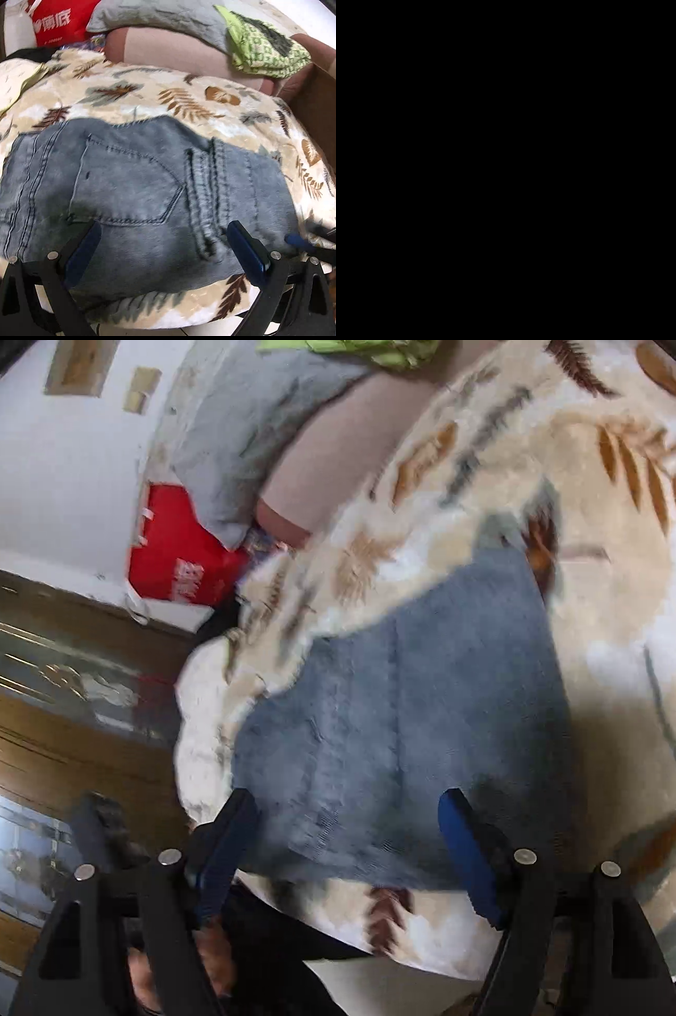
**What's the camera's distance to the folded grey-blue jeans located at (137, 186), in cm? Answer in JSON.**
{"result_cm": 18.1}

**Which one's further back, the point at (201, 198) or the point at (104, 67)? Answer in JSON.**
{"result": "point at (104, 67)"}

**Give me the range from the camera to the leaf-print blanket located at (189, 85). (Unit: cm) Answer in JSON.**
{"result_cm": 43.9}

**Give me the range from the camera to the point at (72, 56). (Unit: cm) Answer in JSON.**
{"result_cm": 42.8}

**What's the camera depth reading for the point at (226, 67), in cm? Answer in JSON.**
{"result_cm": 55.0}

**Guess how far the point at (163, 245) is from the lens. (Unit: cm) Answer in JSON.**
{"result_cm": 13.8}

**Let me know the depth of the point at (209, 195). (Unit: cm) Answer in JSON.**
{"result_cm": 18.6}

